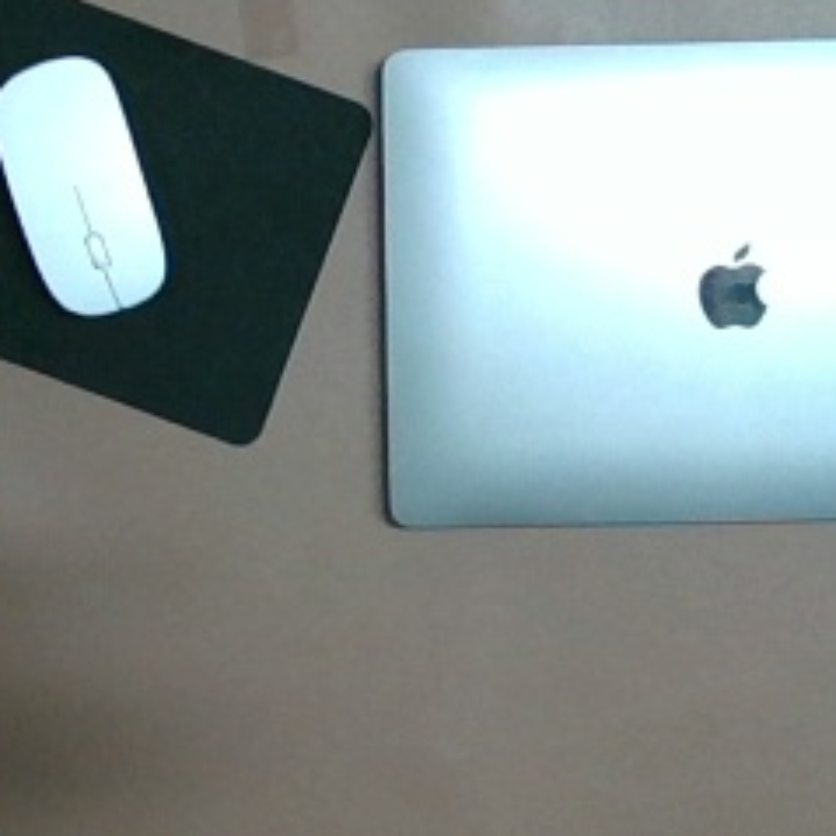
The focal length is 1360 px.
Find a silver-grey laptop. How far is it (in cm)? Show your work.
Position in the image: (750, 278)
Endpoints: (729, 42), (739, 518)
Size in the image = √((739 - 729)² + (518 - 42)²) = 476 px
Real size ≈ 20.9 cm
Distance from the camera = focal length · real size / size in the image = 1360 · 20.9 / 476 = 59.7 cm
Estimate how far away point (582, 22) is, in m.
0.593
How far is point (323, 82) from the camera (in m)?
0.599
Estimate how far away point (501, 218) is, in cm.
59.7
